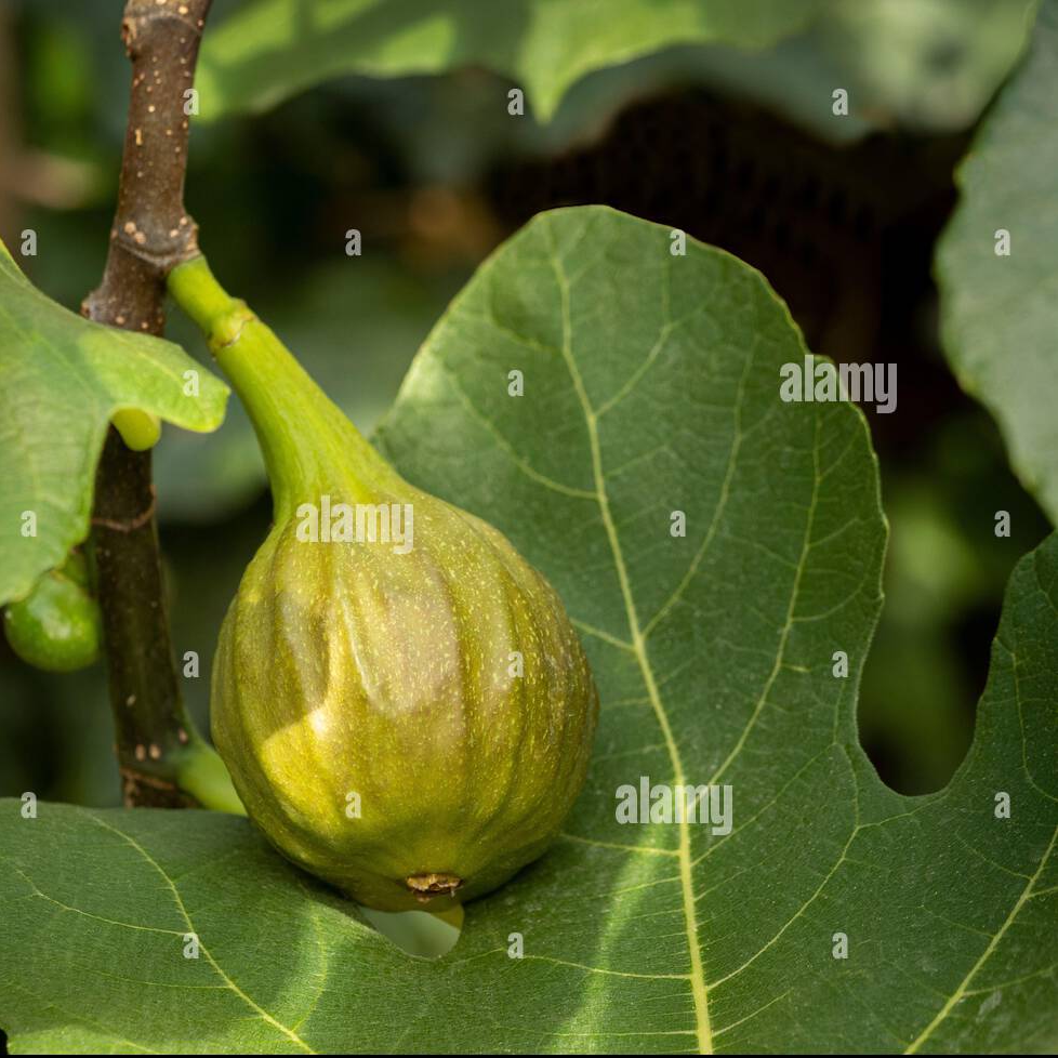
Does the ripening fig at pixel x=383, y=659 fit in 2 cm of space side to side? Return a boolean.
False
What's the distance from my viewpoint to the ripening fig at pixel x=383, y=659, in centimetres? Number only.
26.6
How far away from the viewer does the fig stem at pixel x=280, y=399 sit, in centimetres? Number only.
28.7
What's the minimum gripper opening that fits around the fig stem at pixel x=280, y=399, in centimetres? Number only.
0.9
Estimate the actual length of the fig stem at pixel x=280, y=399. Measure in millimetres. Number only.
36
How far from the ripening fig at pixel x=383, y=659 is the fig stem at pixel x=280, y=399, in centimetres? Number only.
3.9
